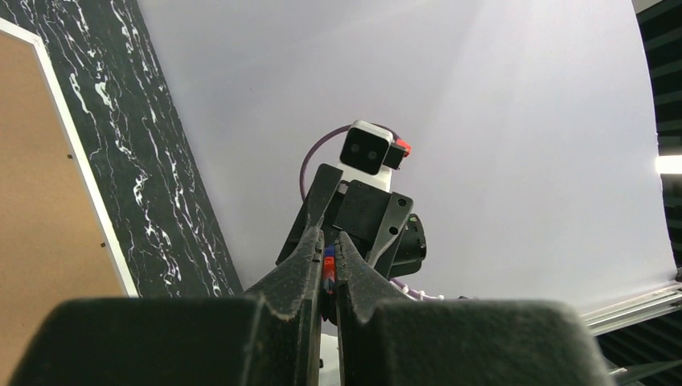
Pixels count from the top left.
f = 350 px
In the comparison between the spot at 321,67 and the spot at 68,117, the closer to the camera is the spot at 68,117.
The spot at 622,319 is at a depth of 79 centimeters.
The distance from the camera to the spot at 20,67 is 34 centimeters.
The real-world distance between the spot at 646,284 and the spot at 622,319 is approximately 10 centimeters.
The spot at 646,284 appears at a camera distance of 79 centimeters.
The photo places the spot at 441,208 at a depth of 77 centimeters.
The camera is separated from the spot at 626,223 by 77 centimeters.
